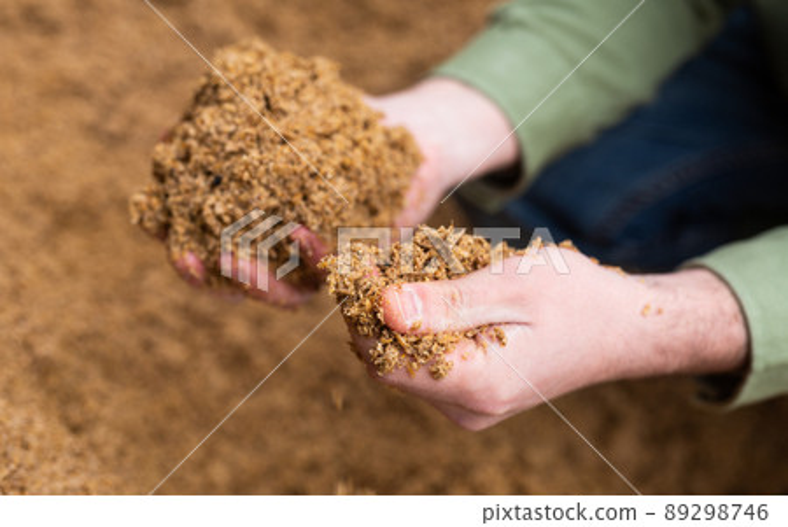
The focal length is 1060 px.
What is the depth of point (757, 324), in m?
0.536
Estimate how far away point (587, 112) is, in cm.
67.2
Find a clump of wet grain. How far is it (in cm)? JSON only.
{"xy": [272, 156], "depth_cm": 51.6}
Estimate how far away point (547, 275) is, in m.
0.490
